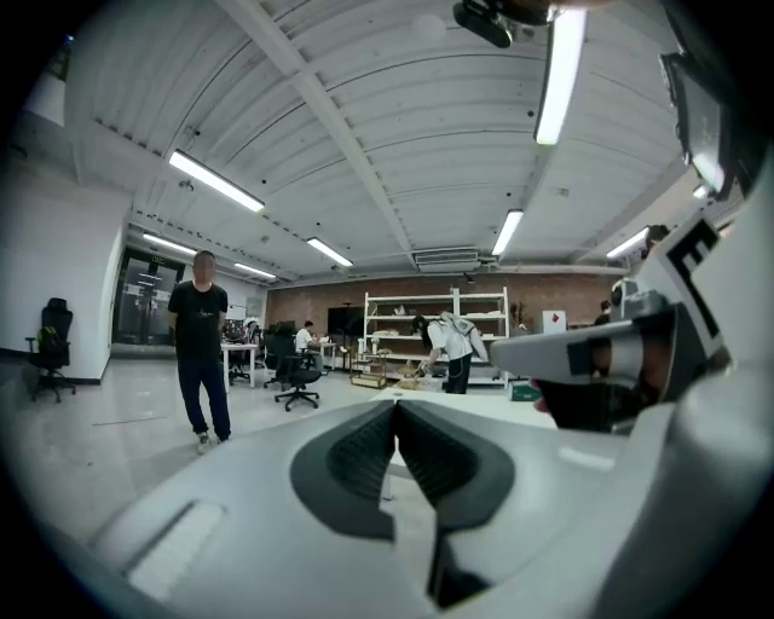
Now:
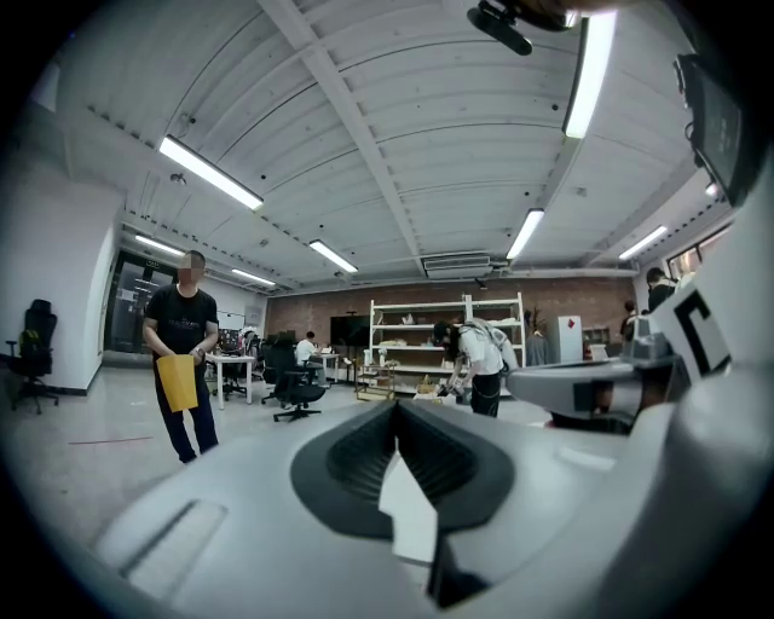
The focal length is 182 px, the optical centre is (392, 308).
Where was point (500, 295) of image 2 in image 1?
[488, 289]
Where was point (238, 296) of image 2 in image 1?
[240, 288]
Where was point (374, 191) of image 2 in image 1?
[364, 194]
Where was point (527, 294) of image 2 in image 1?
[516, 288]
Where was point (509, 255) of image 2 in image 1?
[495, 252]
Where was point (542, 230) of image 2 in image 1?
[527, 228]
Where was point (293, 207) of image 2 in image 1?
[291, 207]
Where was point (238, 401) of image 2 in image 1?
[242, 386]
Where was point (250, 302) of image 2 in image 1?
[252, 294]
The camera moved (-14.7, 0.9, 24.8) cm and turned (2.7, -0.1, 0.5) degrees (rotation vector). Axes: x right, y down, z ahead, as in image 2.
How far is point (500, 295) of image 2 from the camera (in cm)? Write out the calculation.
In image 1: (488, 289)
Lens distortion: too large to triangulate
Depth by eye ≈ 359.9 cm
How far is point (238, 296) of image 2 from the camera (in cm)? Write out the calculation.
In image 1: (240, 288)
Lens distortion: too large to triangulate
Depth by eye ≈ 429.9 cm
